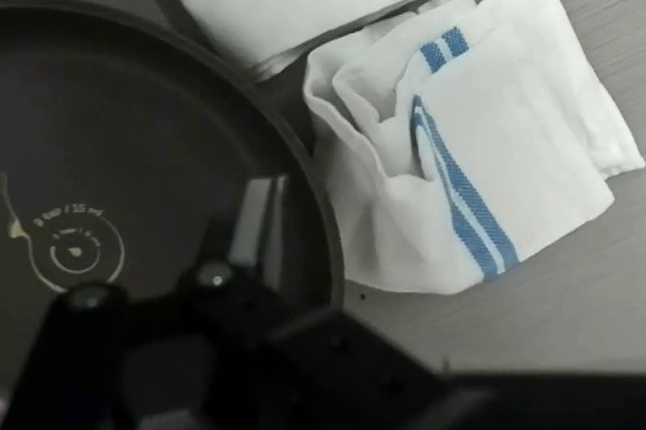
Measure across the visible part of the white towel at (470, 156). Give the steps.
Actual size ≈ 16.0 cm
Opposite edges: (412, 14), (514, 265)
Apparent size = √((514 - 412)² + (265 - 14)²) = 271 px
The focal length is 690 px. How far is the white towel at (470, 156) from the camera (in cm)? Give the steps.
Distance = focal length × actual size / apparent size = 690 × 16.0 / 271 = 40.7 cm
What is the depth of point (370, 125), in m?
0.357
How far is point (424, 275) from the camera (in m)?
0.391
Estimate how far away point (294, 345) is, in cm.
9.0
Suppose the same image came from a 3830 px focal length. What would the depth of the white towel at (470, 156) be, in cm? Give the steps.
Distance = focal length × actual size / apparent size = 3830 × 16.0 / 271 = 226.1 cm
